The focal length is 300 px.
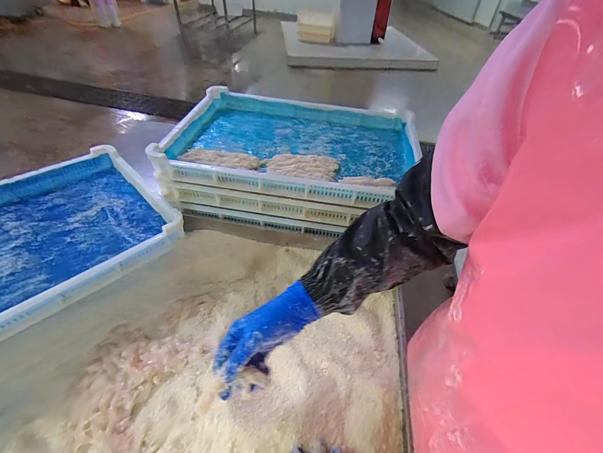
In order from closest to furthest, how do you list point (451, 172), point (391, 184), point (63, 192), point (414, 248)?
point (451, 172) → point (414, 248) → point (391, 184) → point (63, 192)

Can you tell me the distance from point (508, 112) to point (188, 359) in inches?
22.05

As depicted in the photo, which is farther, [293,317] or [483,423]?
[293,317]

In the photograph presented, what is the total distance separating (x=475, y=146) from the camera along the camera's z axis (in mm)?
252

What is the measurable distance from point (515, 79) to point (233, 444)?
1.713 ft

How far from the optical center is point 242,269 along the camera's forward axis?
2.265ft

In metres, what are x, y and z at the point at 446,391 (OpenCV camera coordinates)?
(0.142, 0.161, 0.290)

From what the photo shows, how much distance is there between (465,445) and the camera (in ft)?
0.839

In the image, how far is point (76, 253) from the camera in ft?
1.935

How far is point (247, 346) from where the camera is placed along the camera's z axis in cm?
37.1

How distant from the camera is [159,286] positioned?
0.631 m

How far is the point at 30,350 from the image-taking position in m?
0.544

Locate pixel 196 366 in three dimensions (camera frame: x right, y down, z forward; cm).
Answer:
(-18.1, 24.1, 51.1)

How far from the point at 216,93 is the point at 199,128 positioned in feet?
0.520

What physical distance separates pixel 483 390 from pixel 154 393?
0.489 meters

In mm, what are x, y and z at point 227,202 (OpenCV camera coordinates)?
(-169, -56, 676)

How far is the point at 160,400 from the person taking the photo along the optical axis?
0.485m

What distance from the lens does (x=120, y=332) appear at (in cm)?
55.9

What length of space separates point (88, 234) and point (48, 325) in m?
0.186

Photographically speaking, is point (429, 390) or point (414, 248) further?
point (414, 248)

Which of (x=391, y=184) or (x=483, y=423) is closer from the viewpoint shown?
(x=483, y=423)

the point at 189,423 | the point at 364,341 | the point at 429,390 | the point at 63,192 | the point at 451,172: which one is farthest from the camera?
the point at 63,192

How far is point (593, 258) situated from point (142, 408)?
595 mm
